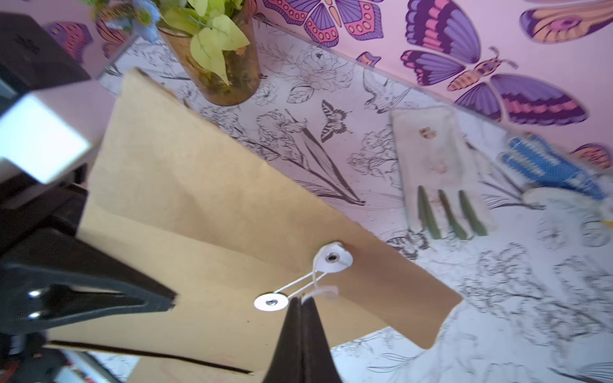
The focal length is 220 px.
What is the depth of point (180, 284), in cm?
13.8
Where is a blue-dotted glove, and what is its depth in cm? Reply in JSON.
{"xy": [533, 157], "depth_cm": 41.4}
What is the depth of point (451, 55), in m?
0.41
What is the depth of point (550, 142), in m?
0.45
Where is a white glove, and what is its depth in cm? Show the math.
Pixel: (443, 202)
Edge pixels: (430, 108), (452, 229)
Apparent size = sqrt((452 - 430)**2 + (229 - 108)**2) = 123 px
True size ~ 23.6 cm
Distance from the camera = focal length * true size / apparent size = 220 * 23.6 / 123 = 42.2 cm
